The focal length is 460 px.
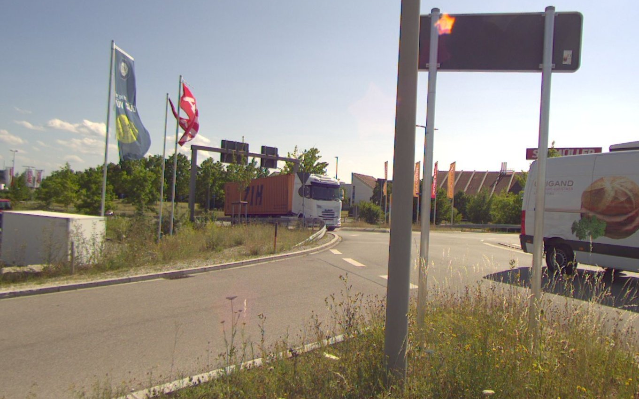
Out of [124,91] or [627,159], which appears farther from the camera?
[124,91]

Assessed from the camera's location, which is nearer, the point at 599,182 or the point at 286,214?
the point at 599,182

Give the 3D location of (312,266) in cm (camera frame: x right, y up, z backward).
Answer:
(-15, -142, -1014)

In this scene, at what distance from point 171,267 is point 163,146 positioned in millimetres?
16992

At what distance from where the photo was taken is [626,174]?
890 cm

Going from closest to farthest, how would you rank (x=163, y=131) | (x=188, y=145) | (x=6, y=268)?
(x=6, y=268) < (x=163, y=131) < (x=188, y=145)

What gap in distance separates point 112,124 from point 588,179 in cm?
1536

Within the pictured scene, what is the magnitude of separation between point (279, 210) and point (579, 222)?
88.0 ft

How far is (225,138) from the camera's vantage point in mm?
44508

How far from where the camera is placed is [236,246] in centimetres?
1387

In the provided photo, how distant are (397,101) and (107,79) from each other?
1627 centimetres

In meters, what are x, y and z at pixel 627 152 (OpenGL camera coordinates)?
(6.04, 0.89, -8.96)

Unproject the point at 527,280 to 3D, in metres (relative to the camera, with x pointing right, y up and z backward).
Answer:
(3.97, -1.48, -8.76)

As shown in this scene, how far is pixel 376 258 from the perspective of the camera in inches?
469

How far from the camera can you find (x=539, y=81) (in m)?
3.89

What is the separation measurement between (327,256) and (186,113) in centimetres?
1306

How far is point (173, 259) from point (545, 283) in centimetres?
766

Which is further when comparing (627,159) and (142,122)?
(142,122)

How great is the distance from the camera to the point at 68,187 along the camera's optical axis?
45653 mm

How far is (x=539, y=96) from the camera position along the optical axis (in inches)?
153

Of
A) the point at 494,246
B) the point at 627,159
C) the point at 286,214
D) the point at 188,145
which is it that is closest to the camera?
the point at 627,159

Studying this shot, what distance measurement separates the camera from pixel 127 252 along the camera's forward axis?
11.8 meters

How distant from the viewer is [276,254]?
11913mm
